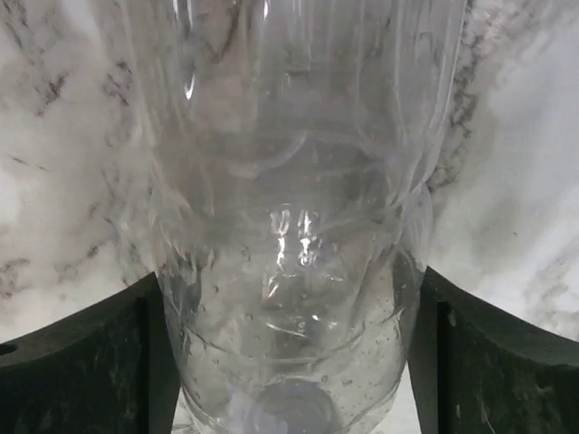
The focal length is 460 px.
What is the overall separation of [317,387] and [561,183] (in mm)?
94

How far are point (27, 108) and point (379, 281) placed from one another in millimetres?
113

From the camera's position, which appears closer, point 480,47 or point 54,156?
point 480,47

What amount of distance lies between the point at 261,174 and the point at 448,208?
0.059 meters

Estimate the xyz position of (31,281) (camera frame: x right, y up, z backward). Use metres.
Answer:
(-0.092, -0.023, -0.167)

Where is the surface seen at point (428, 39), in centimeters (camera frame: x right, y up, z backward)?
(3.6, 4.6, -11.4)

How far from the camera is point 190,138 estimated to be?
13.1 cm

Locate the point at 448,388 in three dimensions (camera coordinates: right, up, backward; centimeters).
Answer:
(3.2, -3.4, -8.9)

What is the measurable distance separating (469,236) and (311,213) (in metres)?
0.054

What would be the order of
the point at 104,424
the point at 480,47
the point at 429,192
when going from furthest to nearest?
the point at 429,192 > the point at 480,47 > the point at 104,424

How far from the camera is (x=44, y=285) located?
16.8 cm

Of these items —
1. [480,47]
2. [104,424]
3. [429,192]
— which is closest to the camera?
[104,424]

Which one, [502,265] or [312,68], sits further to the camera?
[502,265]

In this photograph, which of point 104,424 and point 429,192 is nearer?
point 104,424

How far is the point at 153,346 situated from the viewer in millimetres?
108

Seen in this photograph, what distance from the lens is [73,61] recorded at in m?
0.126

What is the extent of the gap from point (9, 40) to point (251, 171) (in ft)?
0.241

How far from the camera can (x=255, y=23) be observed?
114 mm

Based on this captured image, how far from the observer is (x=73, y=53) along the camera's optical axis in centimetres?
12.5

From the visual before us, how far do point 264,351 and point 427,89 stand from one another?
0.083 m

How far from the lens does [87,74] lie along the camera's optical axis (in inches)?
5.04

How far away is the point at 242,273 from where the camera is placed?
5.09 inches

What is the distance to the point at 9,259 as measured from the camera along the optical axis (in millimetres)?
163
